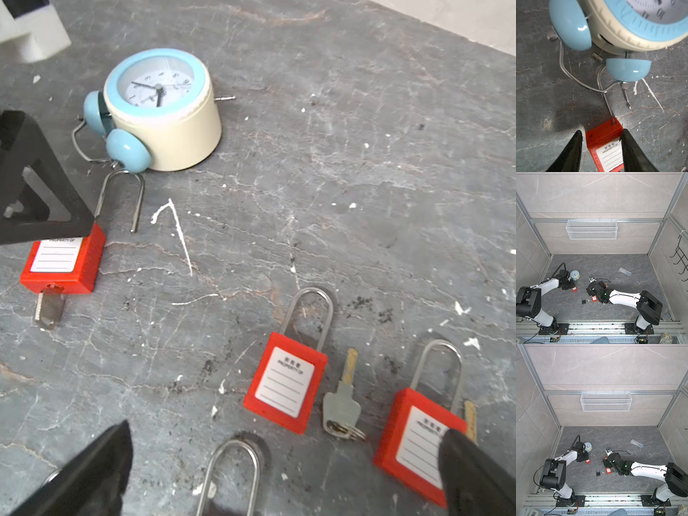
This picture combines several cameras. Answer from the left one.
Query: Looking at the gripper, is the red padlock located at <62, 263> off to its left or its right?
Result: left
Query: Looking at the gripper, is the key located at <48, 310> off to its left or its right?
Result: left
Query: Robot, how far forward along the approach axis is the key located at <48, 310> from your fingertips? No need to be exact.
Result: about 11 cm
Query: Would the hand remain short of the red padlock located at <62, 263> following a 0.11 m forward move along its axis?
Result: yes
